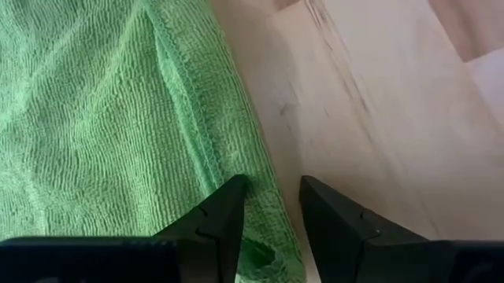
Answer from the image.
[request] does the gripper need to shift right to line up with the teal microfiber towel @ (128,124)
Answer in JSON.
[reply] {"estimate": false}
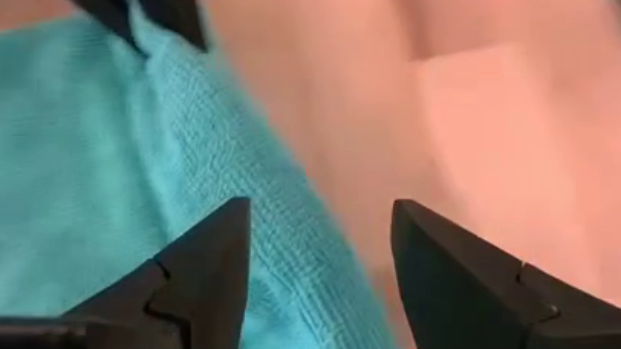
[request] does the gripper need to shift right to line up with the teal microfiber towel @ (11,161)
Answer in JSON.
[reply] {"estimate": false}
